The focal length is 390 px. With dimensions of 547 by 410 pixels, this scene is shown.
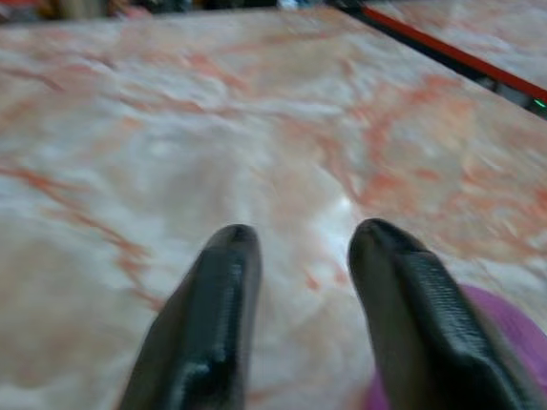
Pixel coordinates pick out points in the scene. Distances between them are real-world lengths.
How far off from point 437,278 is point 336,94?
19.59 inches

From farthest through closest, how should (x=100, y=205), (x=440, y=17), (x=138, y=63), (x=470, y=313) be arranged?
(x=440, y=17) → (x=138, y=63) → (x=100, y=205) → (x=470, y=313)

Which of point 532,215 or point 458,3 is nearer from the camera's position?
point 532,215

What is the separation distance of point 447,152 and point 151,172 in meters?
0.33

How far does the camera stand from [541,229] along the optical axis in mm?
366

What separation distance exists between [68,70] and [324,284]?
0.45 m

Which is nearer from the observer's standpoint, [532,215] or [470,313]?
[470,313]

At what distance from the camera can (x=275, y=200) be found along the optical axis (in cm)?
35.8

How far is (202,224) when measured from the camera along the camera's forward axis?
0.33 metres

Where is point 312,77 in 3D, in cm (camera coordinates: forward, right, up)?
(57.1, 5.8, 18.7)

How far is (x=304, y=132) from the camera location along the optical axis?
17.89 inches

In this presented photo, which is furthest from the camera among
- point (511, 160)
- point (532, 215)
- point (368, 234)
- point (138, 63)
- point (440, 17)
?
point (440, 17)

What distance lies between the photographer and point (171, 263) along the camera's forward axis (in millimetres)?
293

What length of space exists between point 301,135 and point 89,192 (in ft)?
0.76

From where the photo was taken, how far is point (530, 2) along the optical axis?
1024mm

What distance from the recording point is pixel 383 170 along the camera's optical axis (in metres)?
0.41

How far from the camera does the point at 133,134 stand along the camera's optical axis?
41.7 centimetres

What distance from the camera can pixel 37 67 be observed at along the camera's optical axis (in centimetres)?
51.9

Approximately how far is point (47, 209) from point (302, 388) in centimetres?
25.0

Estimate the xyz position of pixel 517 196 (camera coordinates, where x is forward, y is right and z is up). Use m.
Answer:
(0.402, 0.256, 0.008)

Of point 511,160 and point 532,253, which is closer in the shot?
point 532,253

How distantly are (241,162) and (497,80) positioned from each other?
0.56 m

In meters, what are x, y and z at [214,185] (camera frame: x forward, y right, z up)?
(0.366, -0.055, 0.018)
